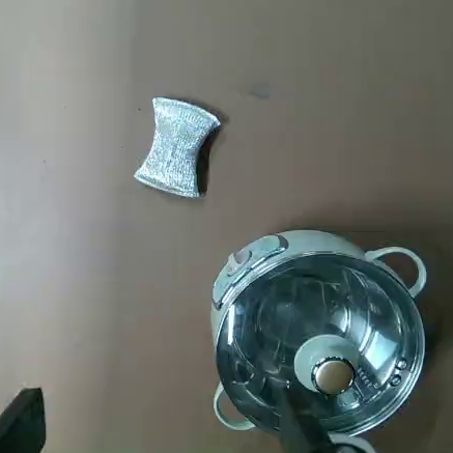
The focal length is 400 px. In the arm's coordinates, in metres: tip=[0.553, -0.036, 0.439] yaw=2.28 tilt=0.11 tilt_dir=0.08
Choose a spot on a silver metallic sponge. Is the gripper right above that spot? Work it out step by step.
Silver metallic sponge: at (182, 124)
Where the gripper would land: (201, 228)
Gap right in the image ≈ -0.024 m
Gap up in the image ≈ 0.141 m
Image right, in the arm's axes = (cos(yaw), sin(yaw)) = (cos(2.28), sin(2.28)) = (-0.651, 0.759)
Image up, in the arm's axes = (-sin(yaw), cos(yaw)) = (-0.759, -0.651)
Move = gap right × image right + gap up × image up = -0.024 × (-0.651, 0.759) + 0.141 × (-0.759, -0.651) = (-0.091, -0.110) m
Goal = tip + move = (0.553, -0.036) + (-0.091, -0.110) = (0.462, -0.146) m
Length of the move = √((-0.091)² + (-0.110)²) = 0.143 m
Lined up (within 0.02 m)? 0.143 ≥ 0.02, so no
